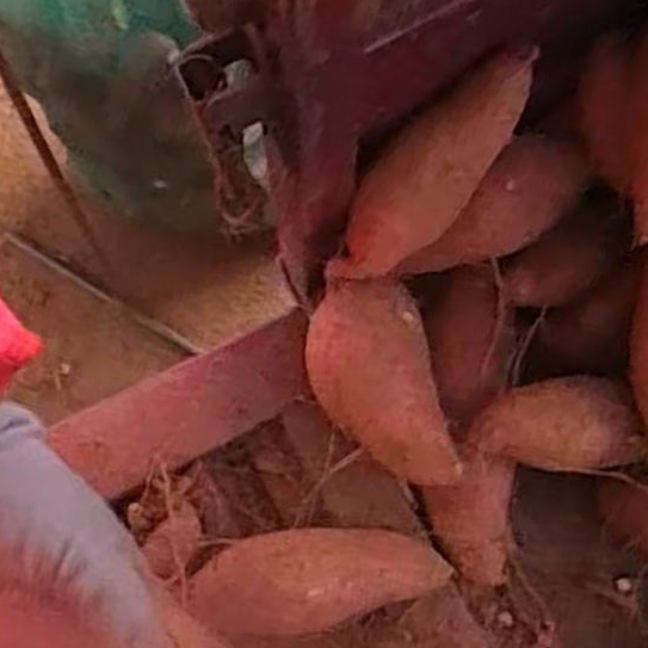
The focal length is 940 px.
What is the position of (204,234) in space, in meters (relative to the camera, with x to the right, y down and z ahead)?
(-0.154, -0.115, 1.207)

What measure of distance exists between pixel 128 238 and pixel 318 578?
2.785 ft

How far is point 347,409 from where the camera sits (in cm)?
49.9

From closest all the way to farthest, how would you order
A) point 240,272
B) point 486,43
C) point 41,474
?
point 41,474
point 486,43
point 240,272

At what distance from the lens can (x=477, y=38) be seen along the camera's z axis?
1.488 ft

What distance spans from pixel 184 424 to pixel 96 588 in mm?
208

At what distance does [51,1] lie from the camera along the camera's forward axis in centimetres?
76.7

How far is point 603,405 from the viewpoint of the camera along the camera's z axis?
1.668ft

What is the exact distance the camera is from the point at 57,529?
0.343 m

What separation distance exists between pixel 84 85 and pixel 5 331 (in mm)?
561

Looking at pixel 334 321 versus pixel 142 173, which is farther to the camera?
pixel 142 173

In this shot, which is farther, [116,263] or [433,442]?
[116,263]

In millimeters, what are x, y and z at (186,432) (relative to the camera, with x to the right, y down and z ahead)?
(-79, 63, 537)

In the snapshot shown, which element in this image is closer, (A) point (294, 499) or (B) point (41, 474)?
(B) point (41, 474)

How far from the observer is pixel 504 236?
1.667ft

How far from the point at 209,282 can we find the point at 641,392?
32.80 inches

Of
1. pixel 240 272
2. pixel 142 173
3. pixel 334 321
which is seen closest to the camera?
pixel 334 321

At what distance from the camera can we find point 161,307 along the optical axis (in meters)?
1.290

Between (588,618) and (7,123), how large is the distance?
115.0cm

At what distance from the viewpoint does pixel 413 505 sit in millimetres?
541

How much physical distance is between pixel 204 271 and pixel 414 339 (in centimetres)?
75.9

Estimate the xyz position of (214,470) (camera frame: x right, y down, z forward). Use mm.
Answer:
(-65, 87, 551)

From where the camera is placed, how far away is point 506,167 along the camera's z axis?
0.504 metres
